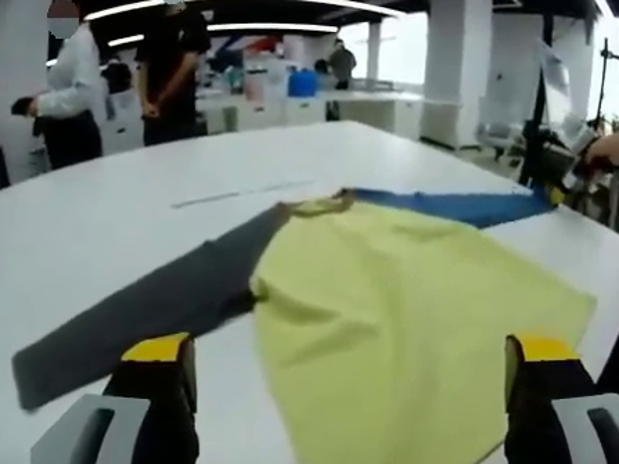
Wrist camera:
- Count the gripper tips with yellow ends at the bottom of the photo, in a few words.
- Two yellow-ended tips
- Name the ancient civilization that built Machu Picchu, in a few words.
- The Inca
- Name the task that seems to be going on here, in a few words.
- Folding or flattening a garment
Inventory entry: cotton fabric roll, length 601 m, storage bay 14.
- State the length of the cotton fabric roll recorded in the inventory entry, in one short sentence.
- The cotton fabric roll is 601 m long.
- For this image, determine the depth of the garment at pixel (x=406, y=346). (in inches)
- Depth: 9.1 inches.
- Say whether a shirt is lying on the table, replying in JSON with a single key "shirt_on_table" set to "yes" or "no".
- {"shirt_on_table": "yes"}
- Estimate, in the real 3D scene, the distance from the spot at pixel (x=499, y=11) to the spot at pixel (x=549, y=309). (in inches)
- It's about 212.2 inches.
